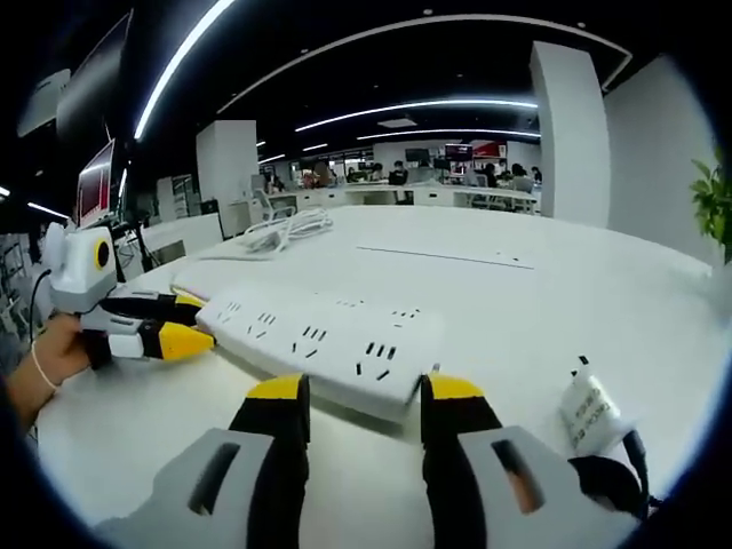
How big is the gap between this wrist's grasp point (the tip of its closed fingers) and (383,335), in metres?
0.02

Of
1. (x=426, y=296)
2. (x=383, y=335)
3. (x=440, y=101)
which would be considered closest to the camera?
(x=383, y=335)

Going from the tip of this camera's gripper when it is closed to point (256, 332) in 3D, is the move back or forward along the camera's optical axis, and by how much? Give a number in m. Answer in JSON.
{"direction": "forward", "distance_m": 0.031}

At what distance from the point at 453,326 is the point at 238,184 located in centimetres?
484.1

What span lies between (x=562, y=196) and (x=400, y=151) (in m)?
3.91

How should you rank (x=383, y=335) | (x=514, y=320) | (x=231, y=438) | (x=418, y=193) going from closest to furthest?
(x=231, y=438) < (x=383, y=335) < (x=514, y=320) < (x=418, y=193)

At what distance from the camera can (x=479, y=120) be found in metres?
4.04

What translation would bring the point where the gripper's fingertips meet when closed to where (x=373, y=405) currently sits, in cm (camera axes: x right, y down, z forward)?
(-0.7, 1.2, -1.7)

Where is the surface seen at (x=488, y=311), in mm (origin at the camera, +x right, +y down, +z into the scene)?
(121, 38, 212)

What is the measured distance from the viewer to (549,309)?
19.9cm

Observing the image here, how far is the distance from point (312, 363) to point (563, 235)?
670 mm

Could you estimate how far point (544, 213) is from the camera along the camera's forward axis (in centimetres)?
209.7

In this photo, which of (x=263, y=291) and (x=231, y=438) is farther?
(x=263, y=291)

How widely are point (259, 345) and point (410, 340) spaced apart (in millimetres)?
99

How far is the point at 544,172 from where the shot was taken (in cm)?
199.4

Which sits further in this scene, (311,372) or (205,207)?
(205,207)

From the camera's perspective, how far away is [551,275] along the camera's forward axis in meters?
0.27

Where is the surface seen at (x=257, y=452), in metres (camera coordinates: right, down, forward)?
(-0.031, 0.053, 0.051)

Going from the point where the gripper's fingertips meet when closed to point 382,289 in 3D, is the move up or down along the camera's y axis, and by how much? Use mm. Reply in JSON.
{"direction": "up", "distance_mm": 36}

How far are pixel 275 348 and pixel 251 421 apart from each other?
3.12 inches

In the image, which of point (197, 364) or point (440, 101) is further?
point (440, 101)

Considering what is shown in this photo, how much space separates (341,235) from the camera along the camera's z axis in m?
0.54

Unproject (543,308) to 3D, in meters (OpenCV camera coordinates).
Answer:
(0.190, 0.038, 0.203)

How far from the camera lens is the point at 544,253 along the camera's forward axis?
0.35 m

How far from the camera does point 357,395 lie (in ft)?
0.37

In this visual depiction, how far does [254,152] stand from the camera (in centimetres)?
406.6

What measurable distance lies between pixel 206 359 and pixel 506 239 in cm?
53.2
